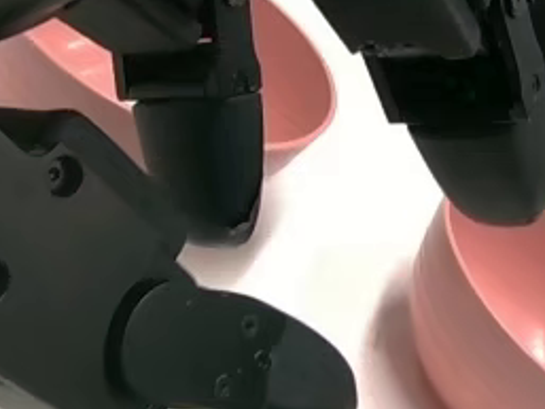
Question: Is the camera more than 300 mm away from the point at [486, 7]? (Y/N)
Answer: N

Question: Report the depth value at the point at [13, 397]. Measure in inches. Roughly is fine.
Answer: Roughly 4 in from the viewpoint.

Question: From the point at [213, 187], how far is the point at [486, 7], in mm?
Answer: Best guess: 62 mm.

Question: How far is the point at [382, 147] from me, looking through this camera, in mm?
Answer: I'd estimate 413 mm.

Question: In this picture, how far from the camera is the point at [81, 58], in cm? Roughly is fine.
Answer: About 33 cm from the camera.

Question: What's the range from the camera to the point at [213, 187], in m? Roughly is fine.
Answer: Around 0.16 m.

